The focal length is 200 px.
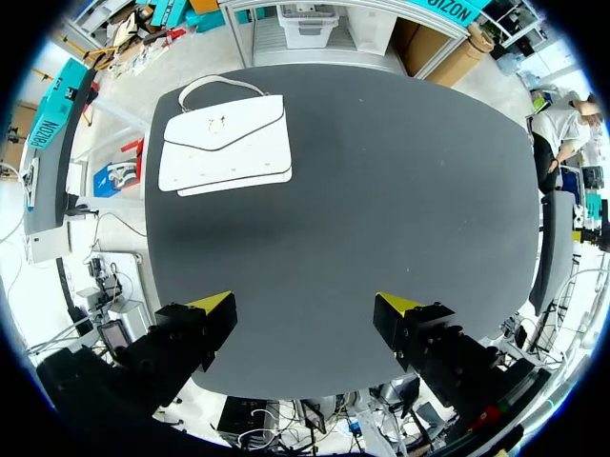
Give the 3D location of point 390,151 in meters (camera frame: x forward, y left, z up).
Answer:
(0.314, -0.150, 0.131)

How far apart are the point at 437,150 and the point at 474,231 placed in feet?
0.646

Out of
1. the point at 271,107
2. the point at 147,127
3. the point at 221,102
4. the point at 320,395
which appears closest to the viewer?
the point at 271,107

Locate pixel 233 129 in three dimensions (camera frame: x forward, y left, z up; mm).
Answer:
(244, 98, 134)

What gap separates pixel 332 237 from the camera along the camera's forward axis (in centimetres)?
31.8

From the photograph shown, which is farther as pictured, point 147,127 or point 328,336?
point 147,127

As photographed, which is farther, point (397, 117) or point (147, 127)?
point (147, 127)

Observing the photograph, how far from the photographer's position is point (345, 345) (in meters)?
0.331

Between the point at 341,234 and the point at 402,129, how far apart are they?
0.751ft

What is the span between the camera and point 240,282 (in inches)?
12.44

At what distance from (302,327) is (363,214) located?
22.0cm

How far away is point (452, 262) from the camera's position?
33.1 centimetres

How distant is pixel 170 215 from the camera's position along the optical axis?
30.5cm

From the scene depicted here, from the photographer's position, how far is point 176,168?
242mm

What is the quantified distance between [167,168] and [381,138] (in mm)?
354

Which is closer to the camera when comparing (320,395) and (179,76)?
(320,395)

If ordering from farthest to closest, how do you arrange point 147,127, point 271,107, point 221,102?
1. point 147,127
2. point 221,102
3. point 271,107

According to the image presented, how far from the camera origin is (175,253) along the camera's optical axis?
309 mm

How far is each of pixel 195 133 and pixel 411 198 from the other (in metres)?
0.367

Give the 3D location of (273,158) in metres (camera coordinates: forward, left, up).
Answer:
(0.249, 0.041, 0.088)

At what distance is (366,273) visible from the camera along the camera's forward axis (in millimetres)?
324

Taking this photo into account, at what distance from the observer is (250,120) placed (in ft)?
0.803

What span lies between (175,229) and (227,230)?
4.07 inches
